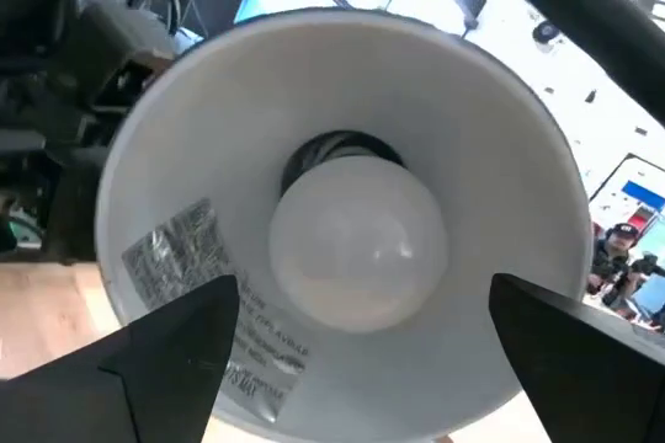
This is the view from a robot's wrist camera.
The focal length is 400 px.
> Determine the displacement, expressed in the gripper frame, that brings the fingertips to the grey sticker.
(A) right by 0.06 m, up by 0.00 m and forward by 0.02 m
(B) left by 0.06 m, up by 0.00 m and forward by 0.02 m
(B)
